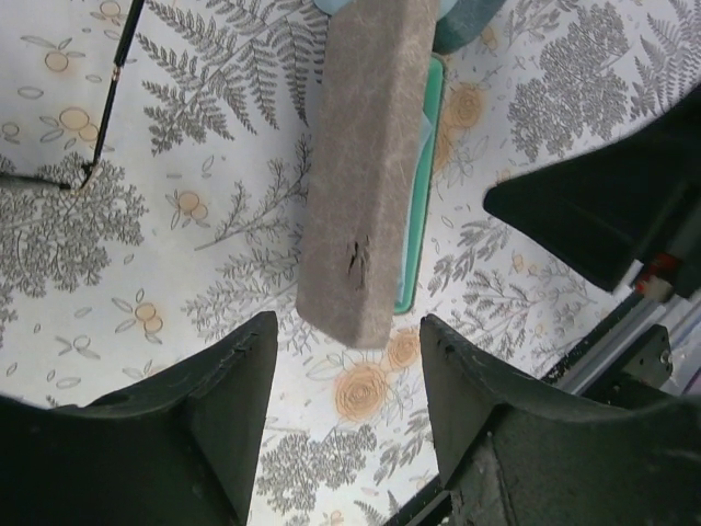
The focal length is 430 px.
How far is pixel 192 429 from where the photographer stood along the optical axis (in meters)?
0.07

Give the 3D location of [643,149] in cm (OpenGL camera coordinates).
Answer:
(11.5, 4.6, -16.7)

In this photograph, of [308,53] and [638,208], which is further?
[308,53]

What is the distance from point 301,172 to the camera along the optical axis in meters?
0.24

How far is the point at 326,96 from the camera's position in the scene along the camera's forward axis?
215 millimetres

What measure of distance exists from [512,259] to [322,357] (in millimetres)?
171

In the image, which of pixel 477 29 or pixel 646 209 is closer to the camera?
pixel 646 209

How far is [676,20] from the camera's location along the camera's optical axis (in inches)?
15.14

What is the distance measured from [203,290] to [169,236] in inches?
1.34

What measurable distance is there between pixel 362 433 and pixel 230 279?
144 millimetres

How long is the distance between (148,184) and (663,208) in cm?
22.7

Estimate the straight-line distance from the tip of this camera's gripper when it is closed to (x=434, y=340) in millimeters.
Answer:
36

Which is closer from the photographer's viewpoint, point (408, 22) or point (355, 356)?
point (408, 22)

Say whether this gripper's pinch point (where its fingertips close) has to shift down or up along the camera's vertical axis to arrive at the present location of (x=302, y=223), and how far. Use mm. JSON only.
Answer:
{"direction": "up", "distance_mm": 45}

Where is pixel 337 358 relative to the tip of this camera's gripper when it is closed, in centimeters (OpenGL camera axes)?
(-0.7, -4.0, -12.7)

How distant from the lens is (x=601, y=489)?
0.05m

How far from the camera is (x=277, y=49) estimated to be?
0.23 metres

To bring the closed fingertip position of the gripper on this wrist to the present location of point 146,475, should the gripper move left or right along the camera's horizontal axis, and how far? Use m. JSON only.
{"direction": "left", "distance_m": 0.027}

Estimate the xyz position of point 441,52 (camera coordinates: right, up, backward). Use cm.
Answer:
(5.5, 13.2, -26.0)

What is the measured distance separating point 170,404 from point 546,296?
353 mm

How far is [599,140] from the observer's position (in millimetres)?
362

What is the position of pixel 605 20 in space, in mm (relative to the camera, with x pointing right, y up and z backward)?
(205, 200, -342)

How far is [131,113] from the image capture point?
7.94 inches

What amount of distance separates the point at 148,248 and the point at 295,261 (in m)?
0.08

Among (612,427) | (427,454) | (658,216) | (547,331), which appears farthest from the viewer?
(547,331)

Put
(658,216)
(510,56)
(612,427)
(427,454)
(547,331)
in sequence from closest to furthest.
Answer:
(612,427)
(658,216)
(510,56)
(427,454)
(547,331)

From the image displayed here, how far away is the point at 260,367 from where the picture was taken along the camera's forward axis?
12.3cm
